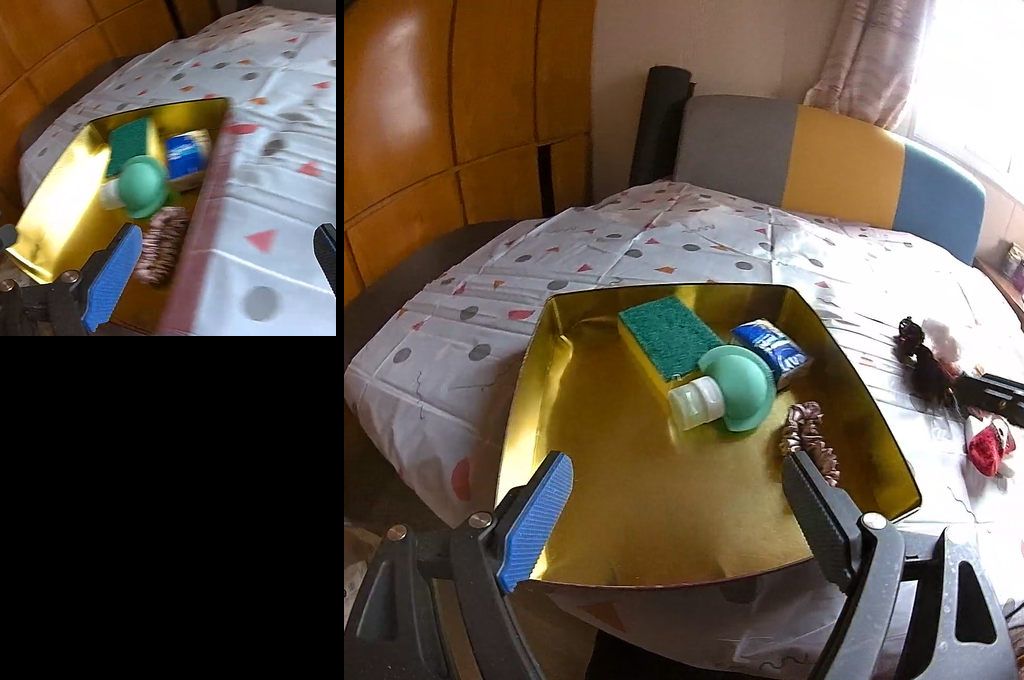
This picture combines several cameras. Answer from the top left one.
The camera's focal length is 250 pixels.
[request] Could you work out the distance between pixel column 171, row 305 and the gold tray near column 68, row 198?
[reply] Approx. 29.0 cm
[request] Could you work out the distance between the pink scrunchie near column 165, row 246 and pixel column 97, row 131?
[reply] Approx. 28.7 cm
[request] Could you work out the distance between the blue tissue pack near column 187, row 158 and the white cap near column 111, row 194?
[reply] Approx. 10.1 cm
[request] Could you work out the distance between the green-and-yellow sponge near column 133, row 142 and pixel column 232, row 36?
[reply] Approx. 42.9 cm
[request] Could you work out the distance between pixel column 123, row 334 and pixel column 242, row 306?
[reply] Approx. 12.1 cm
